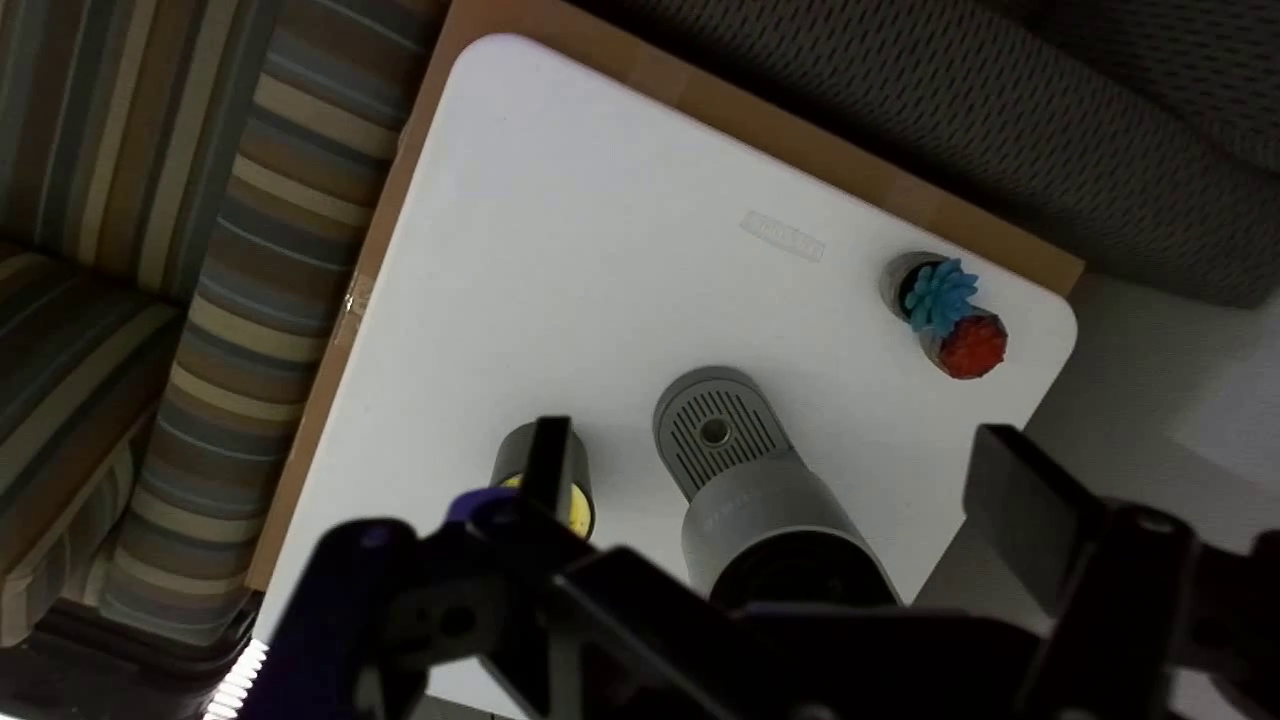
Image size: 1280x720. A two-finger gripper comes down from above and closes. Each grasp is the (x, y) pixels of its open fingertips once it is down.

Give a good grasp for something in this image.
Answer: [[896, 340], [981, 285]]

